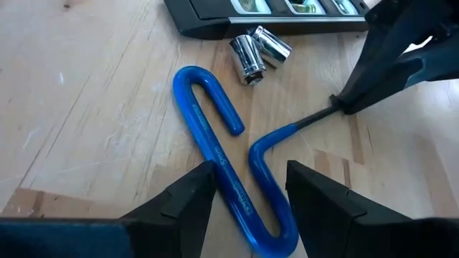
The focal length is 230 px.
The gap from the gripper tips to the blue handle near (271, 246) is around 3 cm.
